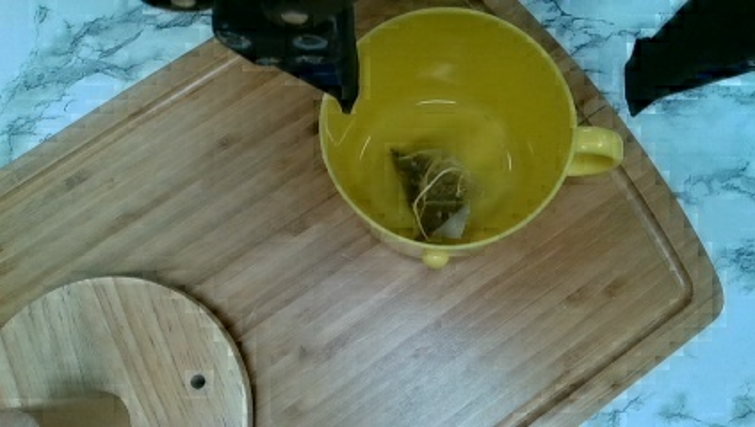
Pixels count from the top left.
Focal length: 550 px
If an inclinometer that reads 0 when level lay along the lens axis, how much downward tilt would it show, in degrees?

about 78°

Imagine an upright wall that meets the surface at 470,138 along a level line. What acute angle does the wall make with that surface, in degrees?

about 80°

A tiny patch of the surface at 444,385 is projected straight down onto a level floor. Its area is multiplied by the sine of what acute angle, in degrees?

about 88°

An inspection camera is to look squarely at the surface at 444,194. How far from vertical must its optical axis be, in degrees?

about 5°

